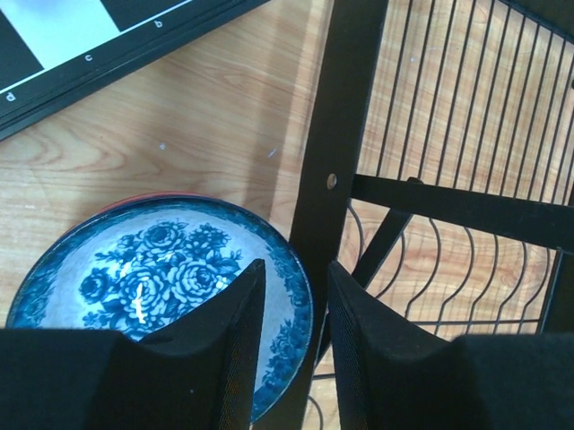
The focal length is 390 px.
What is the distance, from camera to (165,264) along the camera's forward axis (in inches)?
7.66

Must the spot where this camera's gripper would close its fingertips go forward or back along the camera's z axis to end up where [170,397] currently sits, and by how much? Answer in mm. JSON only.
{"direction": "back", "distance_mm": 101}

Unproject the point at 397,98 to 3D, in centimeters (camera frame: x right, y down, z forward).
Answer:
(7.7, -8.1, 26.8)

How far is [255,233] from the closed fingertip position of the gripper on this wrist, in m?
0.032

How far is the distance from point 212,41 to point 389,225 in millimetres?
140

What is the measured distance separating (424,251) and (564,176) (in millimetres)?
188

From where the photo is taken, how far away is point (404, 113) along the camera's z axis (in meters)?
0.273

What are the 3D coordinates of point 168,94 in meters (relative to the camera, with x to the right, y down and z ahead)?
(-0.063, -0.064, 0.208)

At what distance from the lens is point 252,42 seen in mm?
222

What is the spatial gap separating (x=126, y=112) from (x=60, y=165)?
0.041 m

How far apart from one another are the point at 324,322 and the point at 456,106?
208 mm

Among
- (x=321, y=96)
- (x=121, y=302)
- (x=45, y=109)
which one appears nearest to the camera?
(x=45, y=109)

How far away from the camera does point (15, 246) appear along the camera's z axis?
19.0 cm

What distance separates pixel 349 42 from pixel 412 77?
97 mm

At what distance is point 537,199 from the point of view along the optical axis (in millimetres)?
357

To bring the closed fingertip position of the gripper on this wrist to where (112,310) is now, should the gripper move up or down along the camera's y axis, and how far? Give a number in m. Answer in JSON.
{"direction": "down", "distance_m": 0.026}

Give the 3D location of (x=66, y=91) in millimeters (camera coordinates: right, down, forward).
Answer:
(-96, -54, 171)

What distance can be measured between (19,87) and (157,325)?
0.410 feet

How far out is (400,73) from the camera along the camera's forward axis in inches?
10.45

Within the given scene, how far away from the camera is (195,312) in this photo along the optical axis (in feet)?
0.308

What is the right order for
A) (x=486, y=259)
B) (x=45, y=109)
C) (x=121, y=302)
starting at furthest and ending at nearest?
(x=486, y=259) > (x=121, y=302) > (x=45, y=109)

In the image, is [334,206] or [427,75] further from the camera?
[427,75]

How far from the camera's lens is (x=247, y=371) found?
0.299ft

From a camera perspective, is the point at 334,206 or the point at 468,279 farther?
the point at 468,279

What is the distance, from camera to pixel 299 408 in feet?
0.617

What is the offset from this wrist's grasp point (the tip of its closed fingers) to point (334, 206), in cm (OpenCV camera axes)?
(2.0, -2.4, 3.8)
